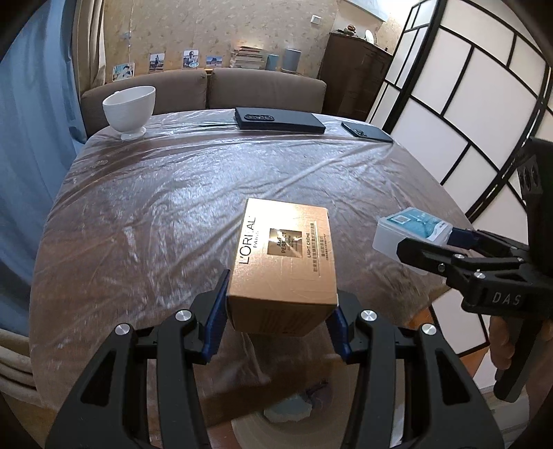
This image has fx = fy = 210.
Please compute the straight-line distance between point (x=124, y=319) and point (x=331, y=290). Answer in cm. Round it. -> About 14 cm.
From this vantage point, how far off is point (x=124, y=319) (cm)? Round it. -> About 12 cm.
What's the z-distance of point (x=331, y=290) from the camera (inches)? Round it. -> About 3 in.
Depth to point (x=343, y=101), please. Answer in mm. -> About 1512 mm.
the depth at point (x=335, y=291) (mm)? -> About 78 mm.
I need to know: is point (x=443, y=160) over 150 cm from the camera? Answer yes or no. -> No.
